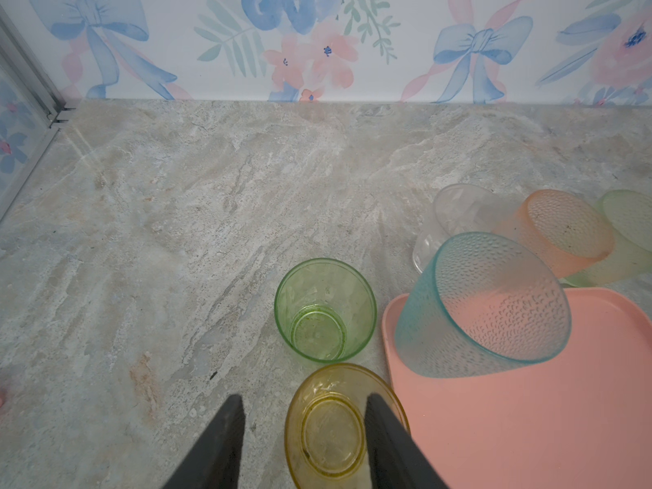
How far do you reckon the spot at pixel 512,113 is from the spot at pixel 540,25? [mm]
114 mm
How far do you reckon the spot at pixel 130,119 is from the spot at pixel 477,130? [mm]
538 mm
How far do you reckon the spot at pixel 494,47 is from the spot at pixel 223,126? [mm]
446 mm
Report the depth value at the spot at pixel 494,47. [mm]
464 mm
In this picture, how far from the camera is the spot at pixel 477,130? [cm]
45.9 cm
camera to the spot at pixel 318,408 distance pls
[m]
0.229 m
